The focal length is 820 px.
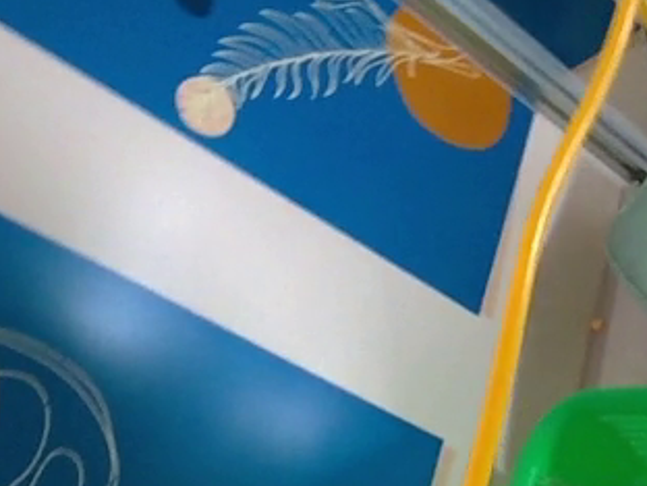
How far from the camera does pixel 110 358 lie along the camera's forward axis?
0.58m

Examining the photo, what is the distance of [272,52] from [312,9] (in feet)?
0.22

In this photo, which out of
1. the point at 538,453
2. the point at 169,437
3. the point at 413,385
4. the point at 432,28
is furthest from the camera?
the point at 432,28

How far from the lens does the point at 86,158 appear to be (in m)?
0.62

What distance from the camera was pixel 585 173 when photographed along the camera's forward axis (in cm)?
89.1

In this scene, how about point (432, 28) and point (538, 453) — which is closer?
point (538, 453)

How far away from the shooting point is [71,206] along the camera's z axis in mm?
600

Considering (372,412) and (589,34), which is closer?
(372,412)

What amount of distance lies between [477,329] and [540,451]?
5.87 inches

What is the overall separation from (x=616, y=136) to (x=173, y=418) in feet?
1.89

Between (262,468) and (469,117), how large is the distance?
40.7 centimetres

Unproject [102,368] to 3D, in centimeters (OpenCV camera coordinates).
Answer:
(-15.1, 8.8, 58.1)

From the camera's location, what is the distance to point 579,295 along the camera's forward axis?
0.83 meters

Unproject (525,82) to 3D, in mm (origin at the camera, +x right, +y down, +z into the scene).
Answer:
(212, -168, 848)

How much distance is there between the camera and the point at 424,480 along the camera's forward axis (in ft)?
2.24

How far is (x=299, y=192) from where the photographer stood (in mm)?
696

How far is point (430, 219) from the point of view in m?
0.76
